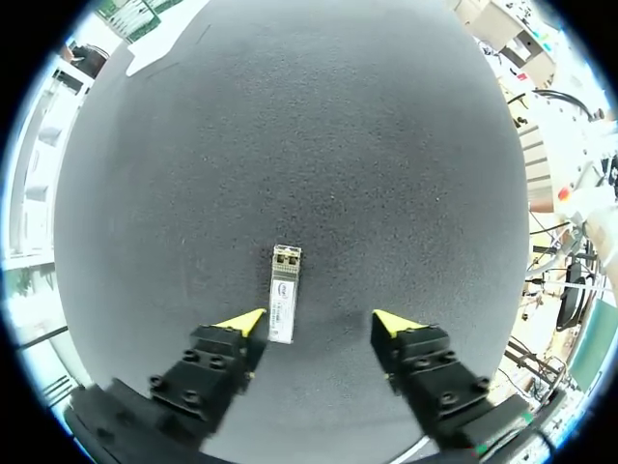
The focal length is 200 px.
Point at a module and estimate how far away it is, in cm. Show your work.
Location: (282, 295)
Endpoints: (269, 292), (297, 295)
Apparent span = sqrt((297 - 269)^2 + (295 - 292)^2) = 28 px
Physical span ≈ 1.5 cm
Distance from the camera = focal length * physical span / apparent span = 200 * 1.5 / 28 = 10.7 cm
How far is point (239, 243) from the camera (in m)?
0.11
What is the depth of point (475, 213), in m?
0.11
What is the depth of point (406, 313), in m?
0.11
